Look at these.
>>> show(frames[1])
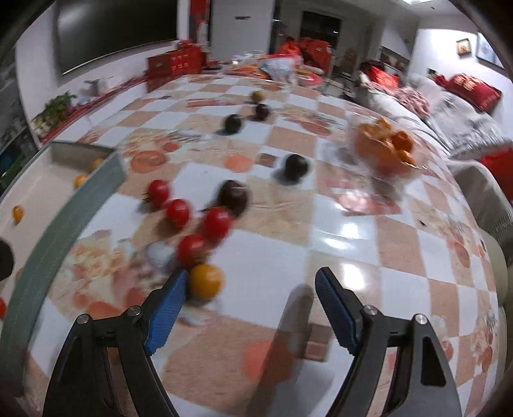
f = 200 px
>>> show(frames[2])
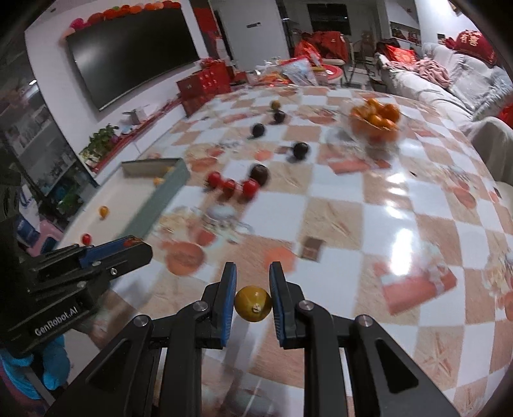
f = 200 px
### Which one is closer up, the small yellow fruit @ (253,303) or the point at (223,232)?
the small yellow fruit @ (253,303)

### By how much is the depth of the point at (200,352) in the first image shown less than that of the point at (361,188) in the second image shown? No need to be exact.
113 millimetres

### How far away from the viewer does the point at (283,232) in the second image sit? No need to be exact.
roughly 196 millimetres

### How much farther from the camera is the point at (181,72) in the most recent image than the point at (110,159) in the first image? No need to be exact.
1948 millimetres

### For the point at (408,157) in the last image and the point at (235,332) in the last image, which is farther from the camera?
the point at (408,157) in the last image

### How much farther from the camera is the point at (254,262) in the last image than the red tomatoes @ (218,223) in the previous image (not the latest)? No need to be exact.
55 millimetres

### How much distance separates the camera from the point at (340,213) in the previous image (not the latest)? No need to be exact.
roughly 166 millimetres

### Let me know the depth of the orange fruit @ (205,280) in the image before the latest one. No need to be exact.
roughly 103 millimetres

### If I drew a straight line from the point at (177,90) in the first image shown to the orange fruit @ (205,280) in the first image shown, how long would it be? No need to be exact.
roughly 449 millimetres

